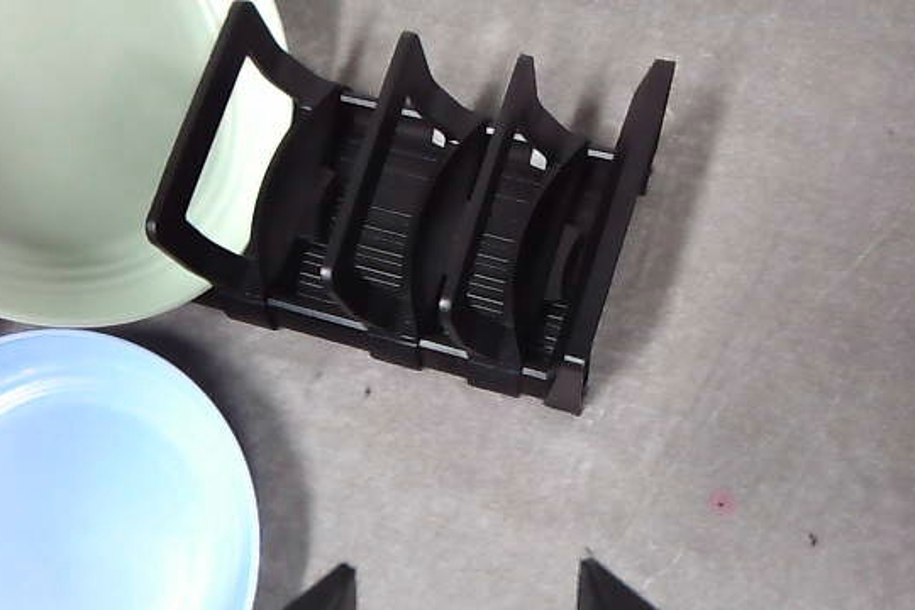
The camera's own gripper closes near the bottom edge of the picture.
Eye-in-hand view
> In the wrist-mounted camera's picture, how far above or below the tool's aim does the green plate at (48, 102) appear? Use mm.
74 up
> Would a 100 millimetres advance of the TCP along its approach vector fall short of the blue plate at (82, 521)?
Yep.
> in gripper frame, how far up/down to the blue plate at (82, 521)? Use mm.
99 down
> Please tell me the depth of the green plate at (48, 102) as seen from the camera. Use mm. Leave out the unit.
316
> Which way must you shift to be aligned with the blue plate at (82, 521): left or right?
left
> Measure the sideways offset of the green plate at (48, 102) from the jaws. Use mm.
171 to the left
